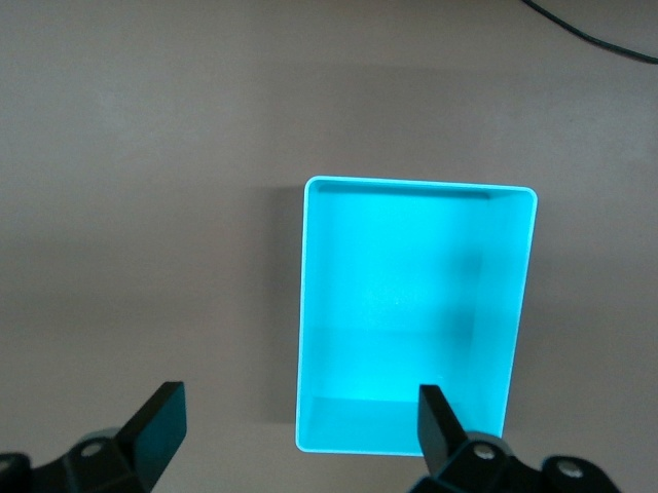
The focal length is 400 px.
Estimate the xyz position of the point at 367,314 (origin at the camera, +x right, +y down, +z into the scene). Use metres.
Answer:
(0.047, 0.088, 0.524)

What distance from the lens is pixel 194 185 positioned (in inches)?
19.40

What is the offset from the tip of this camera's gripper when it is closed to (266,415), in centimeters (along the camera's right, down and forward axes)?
(-7.8, 17.0, 38.0)

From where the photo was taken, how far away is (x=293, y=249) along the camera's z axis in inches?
19.92

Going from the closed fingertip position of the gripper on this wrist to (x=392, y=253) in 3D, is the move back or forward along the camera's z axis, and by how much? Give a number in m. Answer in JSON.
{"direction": "forward", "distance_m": 0.347}

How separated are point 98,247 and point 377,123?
0.386m

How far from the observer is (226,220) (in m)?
0.500

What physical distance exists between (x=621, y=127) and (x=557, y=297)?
0.728 feet

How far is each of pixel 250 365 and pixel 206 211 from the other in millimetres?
212

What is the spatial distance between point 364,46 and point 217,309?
14.67 inches

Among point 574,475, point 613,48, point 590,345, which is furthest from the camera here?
point 590,345

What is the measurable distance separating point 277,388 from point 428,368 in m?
0.206

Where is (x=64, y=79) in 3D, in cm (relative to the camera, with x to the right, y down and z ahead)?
(-32.1, -20.2, 47.2)

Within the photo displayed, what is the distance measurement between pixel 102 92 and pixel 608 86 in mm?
607

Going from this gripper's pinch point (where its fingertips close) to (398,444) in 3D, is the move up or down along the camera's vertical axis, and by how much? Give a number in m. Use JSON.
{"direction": "down", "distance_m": 0.169}

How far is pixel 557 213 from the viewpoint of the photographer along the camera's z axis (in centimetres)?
49.8

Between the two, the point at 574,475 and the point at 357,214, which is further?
the point at 357,214

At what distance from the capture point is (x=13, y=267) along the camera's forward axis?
1.675ft

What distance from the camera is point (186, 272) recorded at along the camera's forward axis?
511 millimetres

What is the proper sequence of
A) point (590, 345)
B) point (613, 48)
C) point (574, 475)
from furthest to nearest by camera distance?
point (590, 345)
point (613, 48)
point (574, 475)

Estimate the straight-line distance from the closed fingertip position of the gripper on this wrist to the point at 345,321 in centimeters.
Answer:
36.5

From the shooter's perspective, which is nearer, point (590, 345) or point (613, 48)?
point (613, 48)

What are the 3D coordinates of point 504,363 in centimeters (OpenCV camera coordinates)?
(19.3, 12.8, 44.1)

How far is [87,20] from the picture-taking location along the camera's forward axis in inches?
18.15

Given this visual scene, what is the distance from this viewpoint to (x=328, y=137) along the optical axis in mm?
483

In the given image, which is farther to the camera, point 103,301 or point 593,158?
point 103,301

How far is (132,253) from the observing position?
1.665ft
